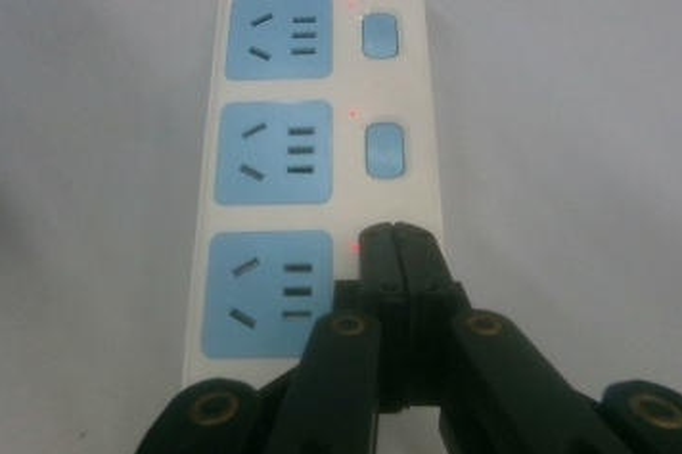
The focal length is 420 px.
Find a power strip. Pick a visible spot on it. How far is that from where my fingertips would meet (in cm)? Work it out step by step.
Where the fingertips would meet: pixel (388, 254), depth ≈ 11.2 cm
Power strip: pixel (322, 182), depth ≈ 12.1 cm
Forward = object depth − fingertip depth = 12.1 − 11.2 = 0.9 cm
Right of the fingertips ≈ -1.8 cm
Down from the fingertips ≈ -2.0 cm
Total distance = √(forward² + right² + down²) = √(0.9² + (-1.8)² + (-2.0)²) = 2.8 cm
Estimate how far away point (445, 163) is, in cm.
15.5
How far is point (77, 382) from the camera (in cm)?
13.3
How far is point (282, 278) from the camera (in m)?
0.113
